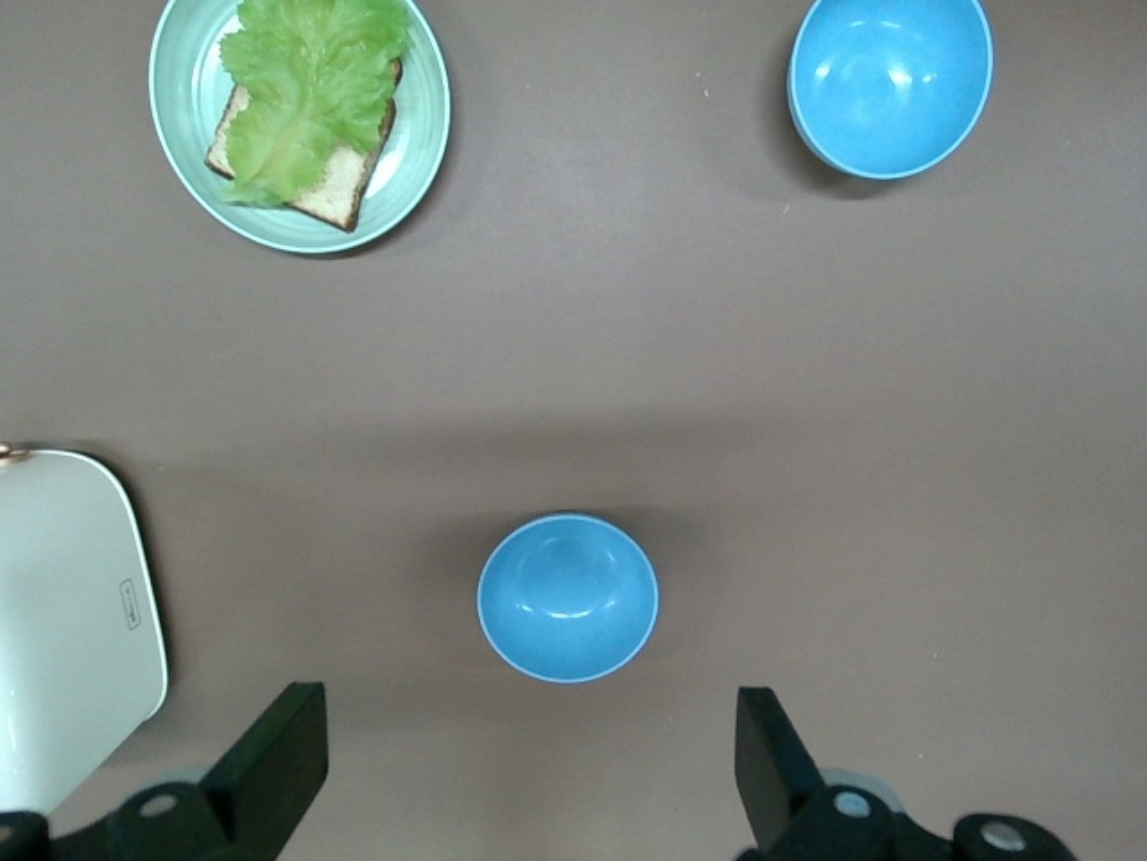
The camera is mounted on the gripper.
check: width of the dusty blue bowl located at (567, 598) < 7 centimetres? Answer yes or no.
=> no
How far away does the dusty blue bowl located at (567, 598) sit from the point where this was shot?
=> 56.1 centimetres
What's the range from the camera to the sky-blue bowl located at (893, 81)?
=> 49.0 centimetres
